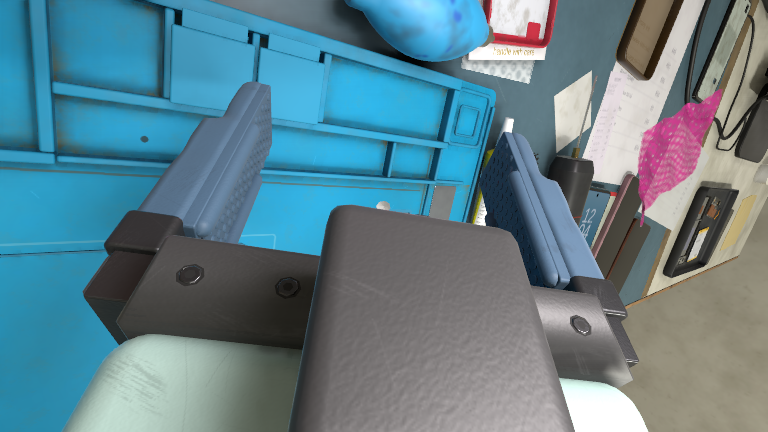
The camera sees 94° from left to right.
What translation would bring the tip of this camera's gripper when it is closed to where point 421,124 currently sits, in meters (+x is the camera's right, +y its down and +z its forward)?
(0.027, -0.033, 0.109)

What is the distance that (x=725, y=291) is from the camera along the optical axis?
1.489m

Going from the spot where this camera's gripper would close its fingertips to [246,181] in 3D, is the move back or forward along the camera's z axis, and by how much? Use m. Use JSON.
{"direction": "back", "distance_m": 0.031}

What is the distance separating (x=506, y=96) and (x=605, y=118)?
0.181 metres

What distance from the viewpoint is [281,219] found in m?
0.226

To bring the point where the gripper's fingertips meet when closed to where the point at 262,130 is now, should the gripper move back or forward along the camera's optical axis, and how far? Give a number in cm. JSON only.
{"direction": "back", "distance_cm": 2.0}

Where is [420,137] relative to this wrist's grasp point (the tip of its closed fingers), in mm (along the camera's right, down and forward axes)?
(27, -24, 112)

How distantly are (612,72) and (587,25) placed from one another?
0.256ft

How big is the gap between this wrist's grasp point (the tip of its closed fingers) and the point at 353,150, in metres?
0.087

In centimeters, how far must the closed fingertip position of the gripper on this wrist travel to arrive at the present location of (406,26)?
7.9

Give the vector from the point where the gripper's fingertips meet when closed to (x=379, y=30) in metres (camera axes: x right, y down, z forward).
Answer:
(-0.003, -0.070, 0.046)

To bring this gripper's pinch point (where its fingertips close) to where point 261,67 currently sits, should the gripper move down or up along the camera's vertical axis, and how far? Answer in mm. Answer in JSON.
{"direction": "up", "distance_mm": 41}

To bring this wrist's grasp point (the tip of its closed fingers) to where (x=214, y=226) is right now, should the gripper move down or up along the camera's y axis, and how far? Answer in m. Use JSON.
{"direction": "down", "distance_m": 0.036}

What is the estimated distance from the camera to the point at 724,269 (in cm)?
149.0

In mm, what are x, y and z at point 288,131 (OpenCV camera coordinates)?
(-56, -49, 211)

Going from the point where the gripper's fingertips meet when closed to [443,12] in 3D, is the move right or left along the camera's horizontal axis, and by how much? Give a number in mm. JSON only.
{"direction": "right", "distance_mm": 31}

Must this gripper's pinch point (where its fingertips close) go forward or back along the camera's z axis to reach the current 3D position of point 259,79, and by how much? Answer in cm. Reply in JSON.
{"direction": "forward", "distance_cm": 2.8}

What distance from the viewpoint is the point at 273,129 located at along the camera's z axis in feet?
0.674

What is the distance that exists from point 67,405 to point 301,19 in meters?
0.242

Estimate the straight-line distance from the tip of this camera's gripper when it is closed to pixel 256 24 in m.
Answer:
0.090
